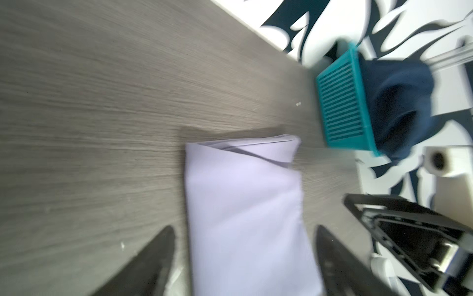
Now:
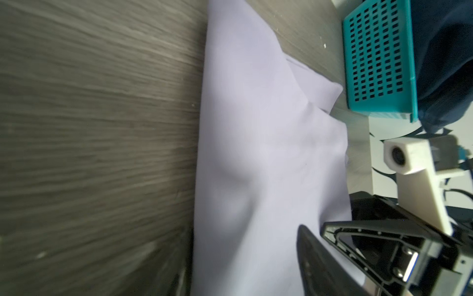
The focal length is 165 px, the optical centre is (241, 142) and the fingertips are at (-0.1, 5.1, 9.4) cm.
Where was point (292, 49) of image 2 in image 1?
[266, 118]
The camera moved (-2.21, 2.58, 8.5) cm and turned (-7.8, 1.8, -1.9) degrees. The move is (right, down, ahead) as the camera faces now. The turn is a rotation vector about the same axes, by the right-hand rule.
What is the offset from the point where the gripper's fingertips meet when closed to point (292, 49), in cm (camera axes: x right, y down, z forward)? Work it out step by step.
Same point in image 1: (266, 118)
Lens distortion: small, but non-square pixels can throw off triangulation
Estimated depth ≈ 19.6 cm
Right of the camera ≈ 5.9 cm
Down from the camera ≈ -10.2 cm
From the fingertips = (right, down, depth) - fingertips = (5.9, -10.2, 19.6) - (-0.1, 5.1, 9.4) = (6.0, -15.3, 10.2) cm
Is that point where the fingertips would close? no
